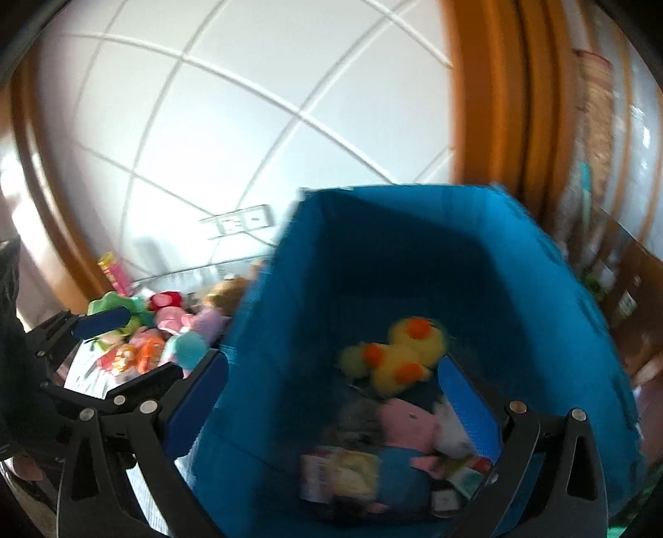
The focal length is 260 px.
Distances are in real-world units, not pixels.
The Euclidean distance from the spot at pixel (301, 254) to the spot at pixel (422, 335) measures twenty-five centimetres.
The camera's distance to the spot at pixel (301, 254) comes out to thirty-nine centimetres.
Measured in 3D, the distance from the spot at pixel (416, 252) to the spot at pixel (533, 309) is twenty-nine centimetres.
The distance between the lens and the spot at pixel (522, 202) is sixty-five centimetres.
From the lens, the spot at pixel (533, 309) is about twenty-nine centimetres away.
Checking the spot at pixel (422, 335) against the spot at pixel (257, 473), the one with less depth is the spot at pixel (257, 473).
